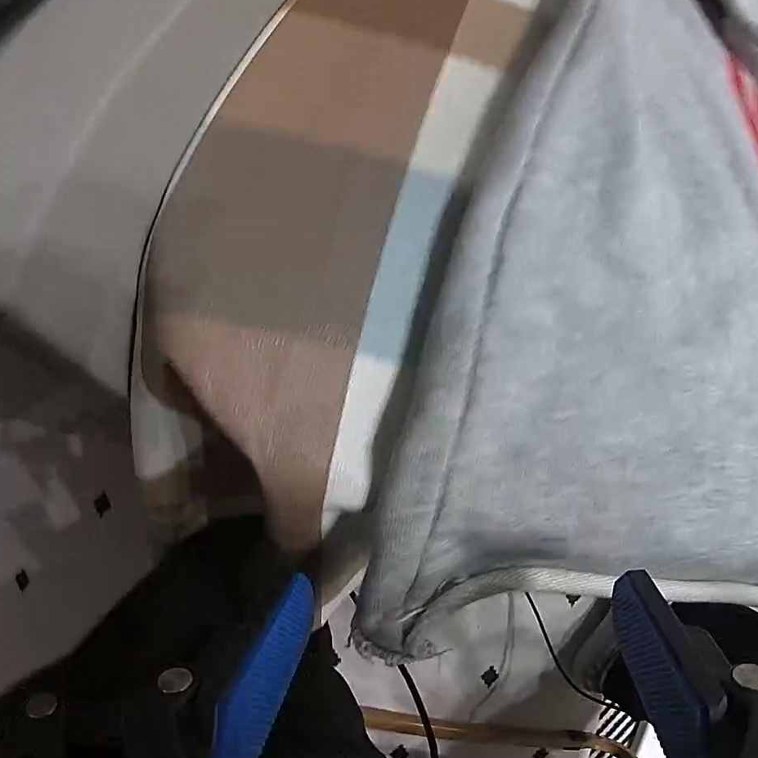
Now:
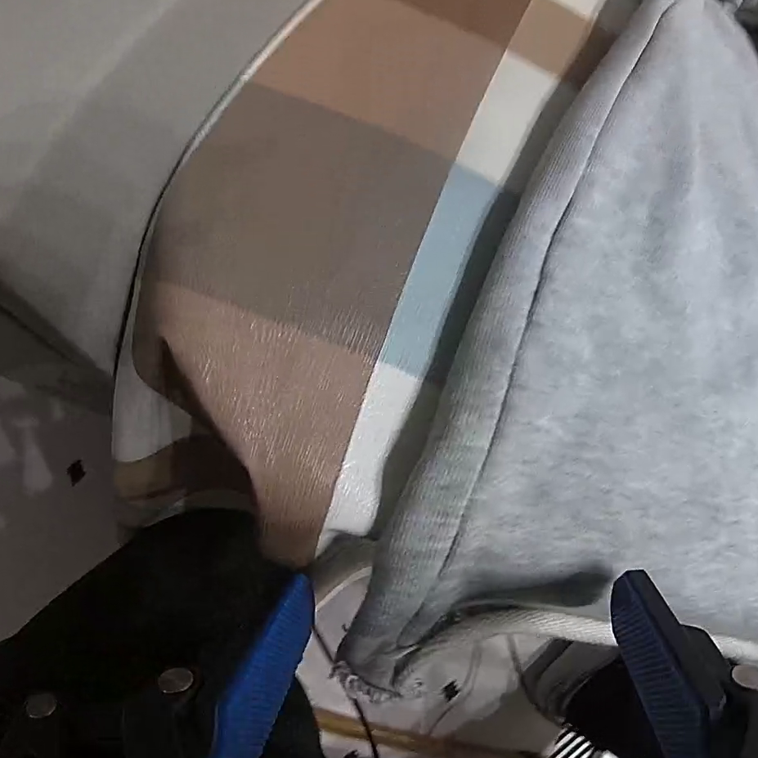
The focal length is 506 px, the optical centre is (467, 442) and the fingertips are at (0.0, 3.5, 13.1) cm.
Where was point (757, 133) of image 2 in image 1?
[710, 95]
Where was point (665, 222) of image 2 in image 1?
[616, 193]
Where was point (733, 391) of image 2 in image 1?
[704, 343]
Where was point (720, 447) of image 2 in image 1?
[697, 397]
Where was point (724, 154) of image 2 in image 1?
[675, 120]
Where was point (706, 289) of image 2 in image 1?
[666, 249]
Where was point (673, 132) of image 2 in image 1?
[616, 107]
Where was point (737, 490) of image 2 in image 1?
[720, 436]
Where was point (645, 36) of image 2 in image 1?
[580, 18]
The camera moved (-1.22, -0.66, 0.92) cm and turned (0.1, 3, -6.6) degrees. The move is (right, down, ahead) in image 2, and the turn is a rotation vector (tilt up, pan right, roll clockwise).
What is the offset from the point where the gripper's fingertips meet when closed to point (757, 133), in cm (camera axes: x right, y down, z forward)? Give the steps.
In image 1: (710, 95)
Lens distortion: too large to triangulate
Estimated depth ≈ 17.5 cm
Right of the camera ≈ 13.8 cm
Down from the camera ≈ -14.7 cm
Offset = (right, down, depth) - fingertips = (13.8, -14.7, 17.5) - (0.0, 3.5, 13.1) = (13.8, -18.2, 4.4) cm
Would the fingertips close on that exact spot? no
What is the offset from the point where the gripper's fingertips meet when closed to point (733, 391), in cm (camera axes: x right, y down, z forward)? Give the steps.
In image 1: (704, 343)
Lens distortion: too large to triangulate
Estimated depth ≈ 14.0 cm
Right of the camera ≈ 8.2 cm
Down from the camera ≈ -1.6 cm
Offset = (right, down, depth) - fingertips = (8.2, -1.6, 14.0) - (0.0, 3.5, 13.1) = (8.2, -5.1, 0.9) cm
Would the fingertips close on that exact spot? no
